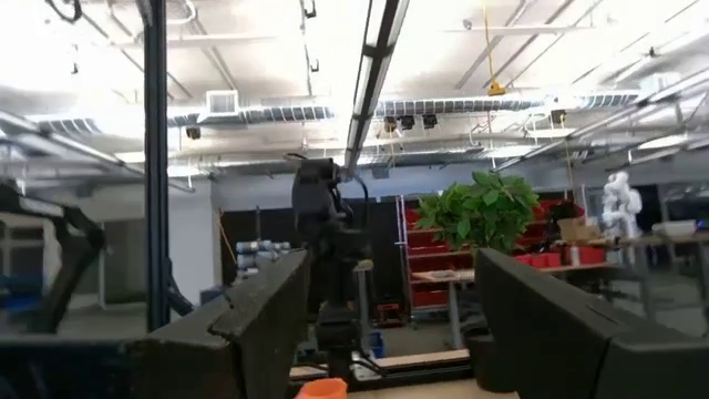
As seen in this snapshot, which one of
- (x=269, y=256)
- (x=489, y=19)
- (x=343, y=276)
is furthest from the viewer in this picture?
(x=489, y=19)

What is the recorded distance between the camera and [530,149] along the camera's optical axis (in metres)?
5.23

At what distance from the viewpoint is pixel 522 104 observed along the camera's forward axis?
4.27 m

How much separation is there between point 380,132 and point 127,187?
11.470ft

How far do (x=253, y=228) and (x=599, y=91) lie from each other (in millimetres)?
4546

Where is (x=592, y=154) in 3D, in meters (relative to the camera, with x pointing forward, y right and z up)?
(5.262, 3.499, 0.706)

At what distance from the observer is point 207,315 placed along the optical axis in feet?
0.21

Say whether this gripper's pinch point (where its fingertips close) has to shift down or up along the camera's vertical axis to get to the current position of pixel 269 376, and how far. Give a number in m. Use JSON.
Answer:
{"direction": "down", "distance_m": 0.017}

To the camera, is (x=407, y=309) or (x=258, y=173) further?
(x=258, y=173)

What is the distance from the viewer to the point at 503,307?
0.09m

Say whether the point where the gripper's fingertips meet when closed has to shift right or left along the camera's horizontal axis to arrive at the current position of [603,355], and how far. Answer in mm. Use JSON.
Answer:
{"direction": "right", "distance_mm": 29}

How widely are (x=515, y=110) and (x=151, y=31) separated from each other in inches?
170.69

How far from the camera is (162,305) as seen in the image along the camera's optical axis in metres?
0.72

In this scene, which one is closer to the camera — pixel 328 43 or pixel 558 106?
pixel 328 43

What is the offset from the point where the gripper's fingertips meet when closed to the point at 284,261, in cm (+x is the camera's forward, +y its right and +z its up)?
(-1.5, -2.9, 0.3)

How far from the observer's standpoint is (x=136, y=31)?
2.98 m

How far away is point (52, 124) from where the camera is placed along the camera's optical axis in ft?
12.27

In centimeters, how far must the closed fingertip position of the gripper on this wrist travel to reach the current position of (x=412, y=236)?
458.0

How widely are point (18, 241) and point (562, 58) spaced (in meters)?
5.87

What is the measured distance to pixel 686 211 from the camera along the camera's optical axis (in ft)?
15.68

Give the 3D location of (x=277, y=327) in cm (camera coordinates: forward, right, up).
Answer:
(7.7, -1.7, -2.7)

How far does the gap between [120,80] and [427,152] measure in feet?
12.40

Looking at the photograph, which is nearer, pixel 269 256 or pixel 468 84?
pixel 269 256

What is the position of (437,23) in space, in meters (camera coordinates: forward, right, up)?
(3.227, 0.733, 1.617)

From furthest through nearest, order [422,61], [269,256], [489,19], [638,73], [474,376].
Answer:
1. [638,73]
2. [422,61]
3. [489,19]
4. [269,256]
5. [474,376]

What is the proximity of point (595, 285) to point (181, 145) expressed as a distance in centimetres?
520.6

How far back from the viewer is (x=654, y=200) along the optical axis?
4910 mm
